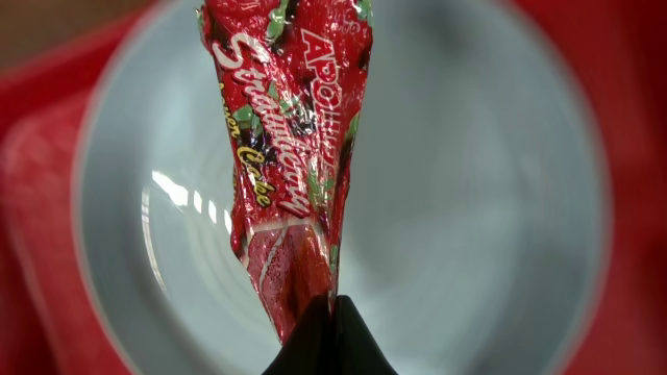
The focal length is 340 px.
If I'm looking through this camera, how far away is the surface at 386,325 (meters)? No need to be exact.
About 0.13m.
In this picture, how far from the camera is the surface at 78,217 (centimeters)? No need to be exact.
About 13cm.
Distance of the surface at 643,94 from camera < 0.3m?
Yes.
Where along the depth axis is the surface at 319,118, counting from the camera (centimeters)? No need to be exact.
About 9cm.
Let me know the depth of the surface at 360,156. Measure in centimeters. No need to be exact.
About 13cm.
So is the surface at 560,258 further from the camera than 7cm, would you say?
Yes.
